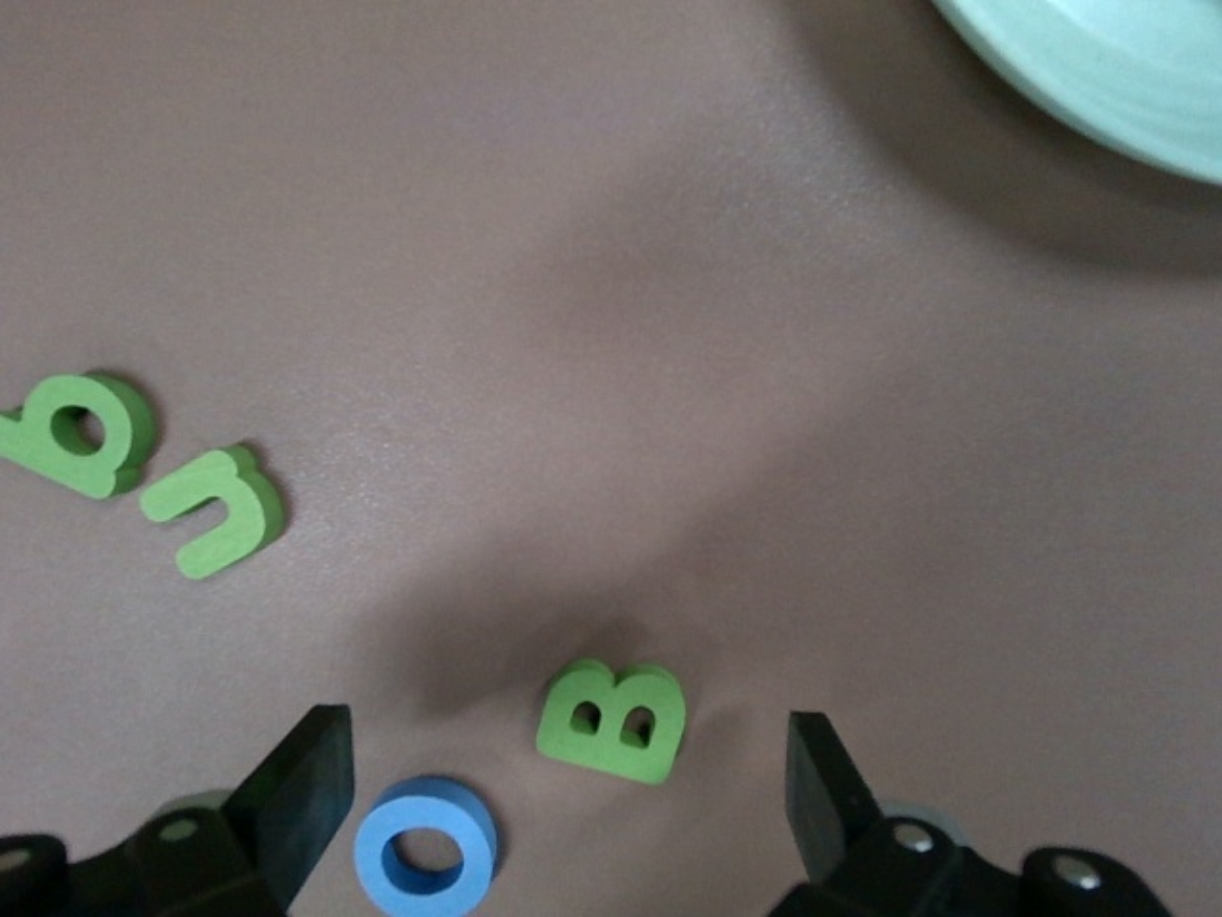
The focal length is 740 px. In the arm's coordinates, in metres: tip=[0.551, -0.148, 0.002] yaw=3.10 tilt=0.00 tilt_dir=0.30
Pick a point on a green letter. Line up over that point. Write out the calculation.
Green letter: at (600, 744)
Where the gripper would land: (570, 746)
Offset right in the image ≈ 0.006 m
Offset up in the image ≈ 0.002 m
Image right, in the arm's axes = (cos(yaw), sin(yaw)) = (cos(3.10), sin(3.10)) = (-0.999, 0.042)
Image up, in the arm's axes = (-sin(yaw), cos(yaw)) = (-0.042, -0.999)
Move = offset right × image right + offset up × image up = 0.006 × (-0.999, 0.042) + 0.002 × (-0.042, -0.999) = (-0.006, -0.002) m
Target = tip + move = (0.551, -0.148) + (-0.006, -0.002) = (0.545, -0.150) m
Distance to move = √((-0.006)² + (-0.002)²) = 0.006 m
Lined up before moving (within 0.02 m)? 0.006 < 0.02, so yes
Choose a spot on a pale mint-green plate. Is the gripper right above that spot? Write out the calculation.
Pale mint-green plate: at (1127, 71)
Where the gripper would land: (570, 746)
Offset right in the image ≈ 0.110 m
Offset up in the image ≈ 0.139 m
Image right, in the arm's axes = (cos(yaw), sin(yaw)) = (cos(3.10), sin(3.10)) = (-0.999, 0.042)
Image up, in the arm's axes = (-sin(yaw), cos(yaw)) = (-0.042, -0.999)
Move = offset right × image right + offset up × image up = 0.110 × (-0.999, 0.042) + 0.139 × (-0.042, -0.999) = (-0.116, -0.134) m
Target = tip + move = (0.551, -0.148) + (-0.116, -0.134) = (0.435, -0.282) m
Distance to move = √((-0.116)² + (-0.134)²) = 0.177 m
Lined up (within 0.02 m)? 0.177 ≥ 0.02, so no
